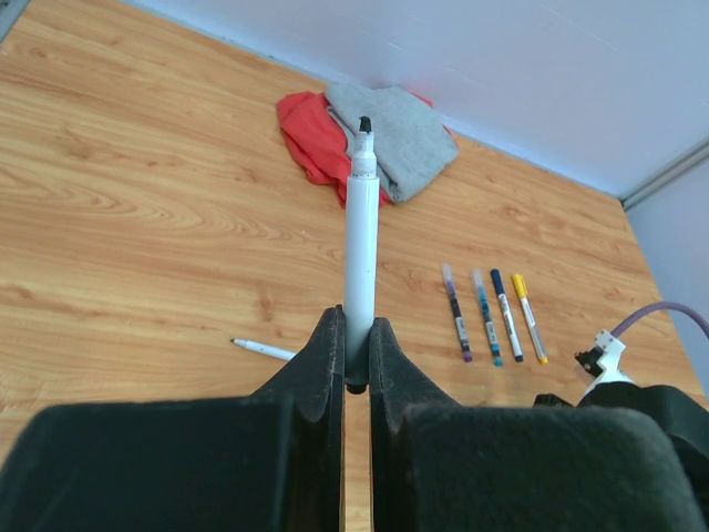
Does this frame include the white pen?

yes

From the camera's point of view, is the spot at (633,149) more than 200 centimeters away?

no

